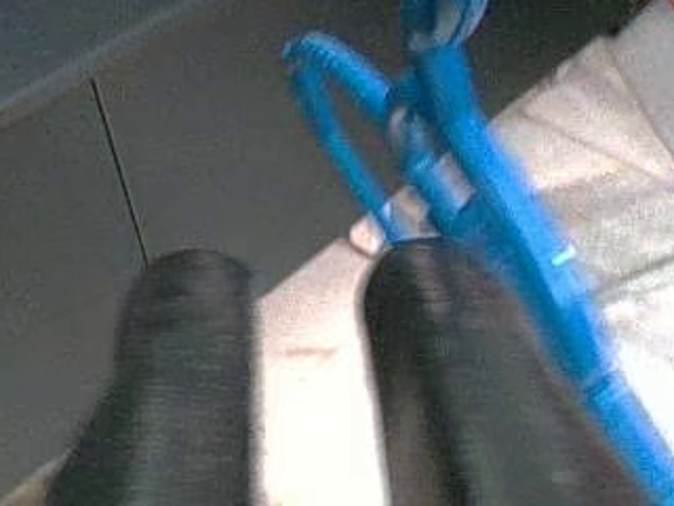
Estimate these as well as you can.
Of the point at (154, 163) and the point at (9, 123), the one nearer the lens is the point at (9, 123).
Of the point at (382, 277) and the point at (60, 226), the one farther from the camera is the point at (60, 226).
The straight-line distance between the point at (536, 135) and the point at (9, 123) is 92.3 cm.
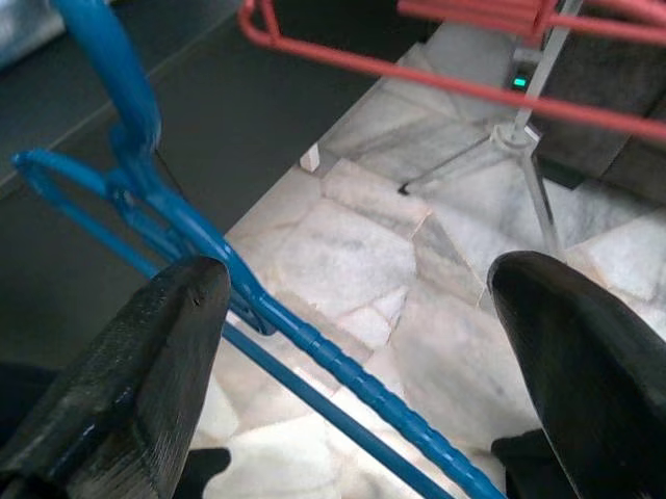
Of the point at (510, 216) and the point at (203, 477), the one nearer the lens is the point at (203, 477).
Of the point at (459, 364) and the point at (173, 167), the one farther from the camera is the point at (459, 364).
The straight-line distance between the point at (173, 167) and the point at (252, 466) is 55.7 cm.
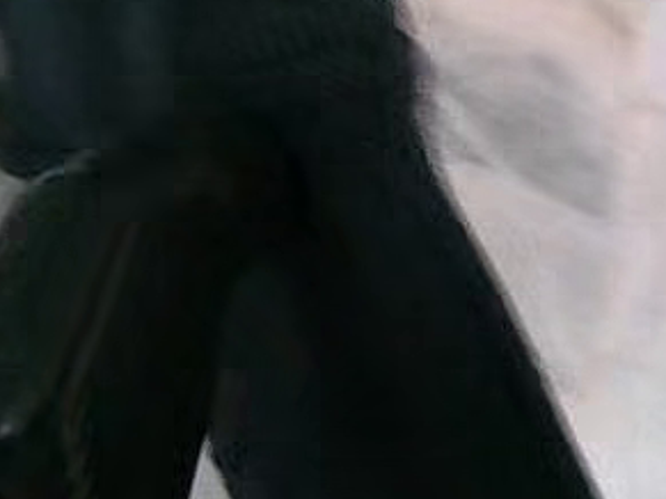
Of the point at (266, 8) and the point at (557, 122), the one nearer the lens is the point at (266, 8).
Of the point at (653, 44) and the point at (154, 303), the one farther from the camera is the point at (653, 44).
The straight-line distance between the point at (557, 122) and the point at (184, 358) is 89.6 cm.
